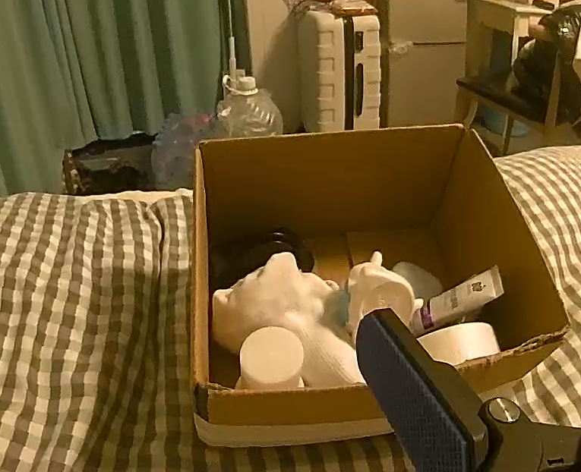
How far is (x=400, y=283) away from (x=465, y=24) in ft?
6.308

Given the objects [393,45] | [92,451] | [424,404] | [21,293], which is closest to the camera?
[424,404]

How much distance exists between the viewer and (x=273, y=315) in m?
0.298

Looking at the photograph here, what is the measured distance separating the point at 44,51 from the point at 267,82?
1057 mm

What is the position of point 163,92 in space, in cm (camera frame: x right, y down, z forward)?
(-59.4, -68.7, 208.6)

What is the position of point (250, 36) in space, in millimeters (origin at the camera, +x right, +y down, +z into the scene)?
(-160, -925, 2025)

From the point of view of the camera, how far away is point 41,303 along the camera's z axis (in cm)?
31.1

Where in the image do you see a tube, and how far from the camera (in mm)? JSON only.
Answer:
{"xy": [462, 300], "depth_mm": 301}

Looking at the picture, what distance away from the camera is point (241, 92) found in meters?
1.601

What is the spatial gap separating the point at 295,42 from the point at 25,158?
1347 millimetres

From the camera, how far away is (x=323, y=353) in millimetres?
290

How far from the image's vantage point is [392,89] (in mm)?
1897

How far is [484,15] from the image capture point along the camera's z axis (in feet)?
6.371

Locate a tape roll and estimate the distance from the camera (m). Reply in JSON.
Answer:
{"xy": [462, 341], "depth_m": 0.263}

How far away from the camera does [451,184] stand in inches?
15.02

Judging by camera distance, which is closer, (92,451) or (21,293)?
(92,451)

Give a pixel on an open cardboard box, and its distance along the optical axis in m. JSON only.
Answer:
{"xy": [516, 251], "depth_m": 0.298}

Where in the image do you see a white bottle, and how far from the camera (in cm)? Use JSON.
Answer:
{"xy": [269, 360], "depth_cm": 23.1}

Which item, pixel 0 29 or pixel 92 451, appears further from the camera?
pixel 0 29

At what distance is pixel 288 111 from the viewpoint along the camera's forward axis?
2259mm

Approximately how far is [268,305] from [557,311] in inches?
7.41
